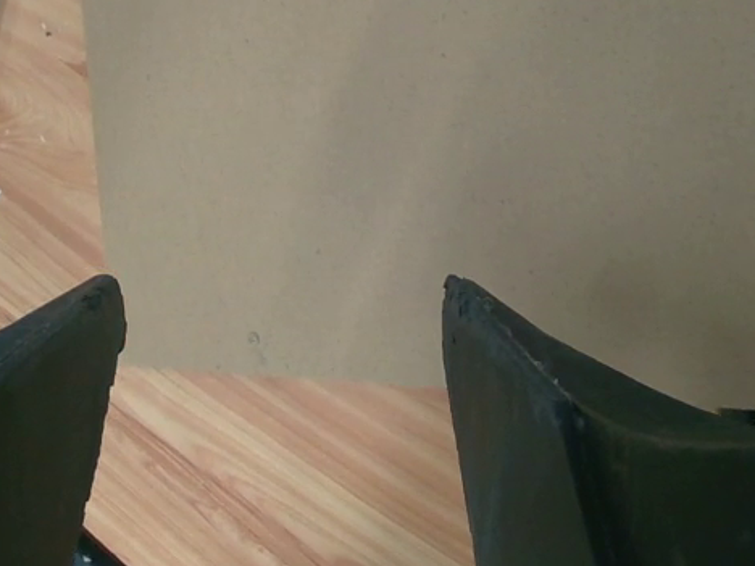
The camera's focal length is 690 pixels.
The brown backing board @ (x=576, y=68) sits 195 mm from the camera.
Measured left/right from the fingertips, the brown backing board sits 84 mm to the right.
